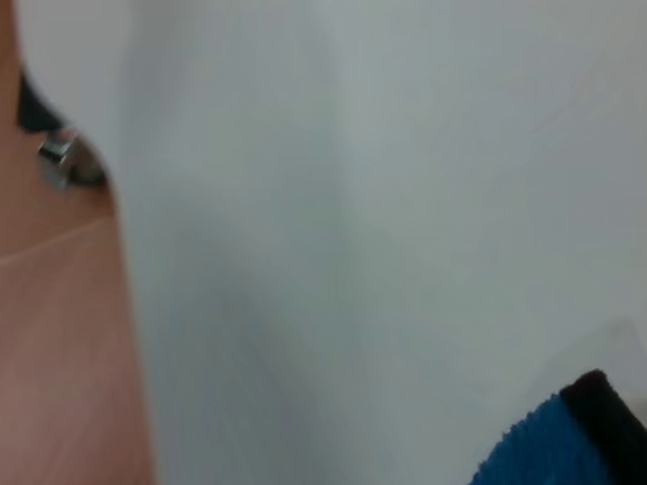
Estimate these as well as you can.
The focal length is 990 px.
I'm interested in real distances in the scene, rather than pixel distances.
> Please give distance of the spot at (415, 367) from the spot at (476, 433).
0.022 meters
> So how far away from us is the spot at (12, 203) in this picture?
1.229 meters
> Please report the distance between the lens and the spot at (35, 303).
1.167 meters
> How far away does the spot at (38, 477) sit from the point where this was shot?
1.084 meters
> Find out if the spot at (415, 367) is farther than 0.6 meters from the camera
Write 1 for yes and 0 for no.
0
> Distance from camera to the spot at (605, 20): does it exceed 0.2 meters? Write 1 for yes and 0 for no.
1
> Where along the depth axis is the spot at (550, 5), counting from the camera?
0.252 meters
